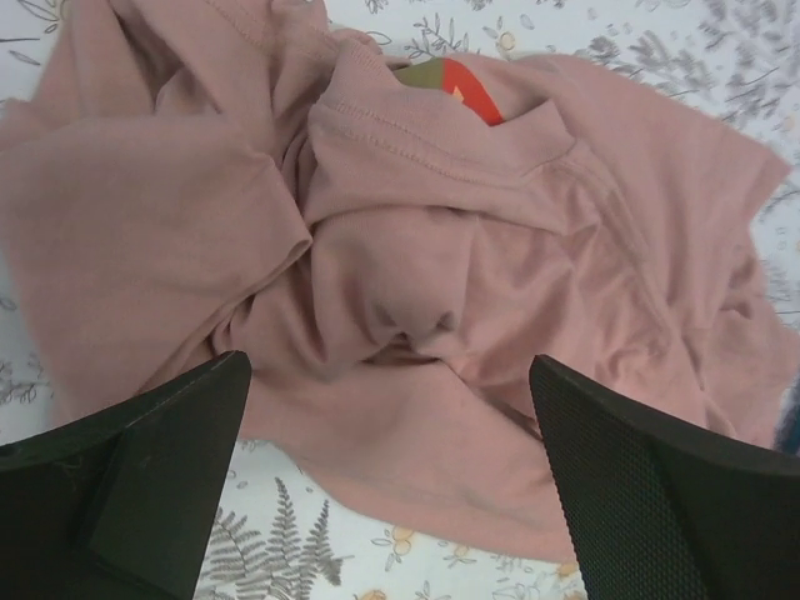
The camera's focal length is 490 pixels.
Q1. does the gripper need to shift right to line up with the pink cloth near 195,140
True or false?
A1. False.

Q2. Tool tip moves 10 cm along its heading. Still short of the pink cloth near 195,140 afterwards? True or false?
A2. False.

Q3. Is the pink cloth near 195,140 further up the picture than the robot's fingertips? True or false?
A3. True.

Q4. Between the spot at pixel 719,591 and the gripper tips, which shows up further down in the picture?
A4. The spot at pixel 719,591.

